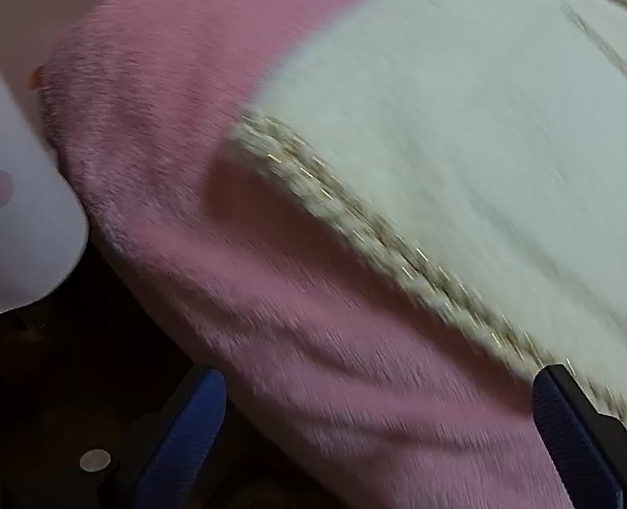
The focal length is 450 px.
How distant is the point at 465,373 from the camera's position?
0.491ft

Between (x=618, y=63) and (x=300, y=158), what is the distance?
20.0 centimetres

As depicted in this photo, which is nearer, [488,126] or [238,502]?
[488,126]

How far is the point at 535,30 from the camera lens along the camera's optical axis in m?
0.20

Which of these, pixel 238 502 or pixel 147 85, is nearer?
pixel 147 85

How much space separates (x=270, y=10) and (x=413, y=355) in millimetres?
169

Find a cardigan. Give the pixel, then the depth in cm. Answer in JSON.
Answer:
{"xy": [556, 166], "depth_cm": 16.8}

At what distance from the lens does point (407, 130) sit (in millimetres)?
166

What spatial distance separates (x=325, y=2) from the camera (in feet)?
0.64

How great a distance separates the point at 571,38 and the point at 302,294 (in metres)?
0.21

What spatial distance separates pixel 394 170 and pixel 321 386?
8.4 cm

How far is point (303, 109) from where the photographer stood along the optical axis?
0.537 ft

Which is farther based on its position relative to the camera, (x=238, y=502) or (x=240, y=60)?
(x=238, y=502)

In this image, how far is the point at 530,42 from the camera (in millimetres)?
196

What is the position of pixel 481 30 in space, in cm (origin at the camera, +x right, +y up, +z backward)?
(8.1, 11.3, -19.3)

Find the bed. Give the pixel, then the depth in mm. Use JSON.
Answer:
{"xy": [260, 1], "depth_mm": 196}

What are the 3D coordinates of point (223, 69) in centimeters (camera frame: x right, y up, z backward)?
(-4.2, 8.1, -18.5)

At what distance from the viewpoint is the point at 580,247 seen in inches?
6.02

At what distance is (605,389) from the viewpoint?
142 mm
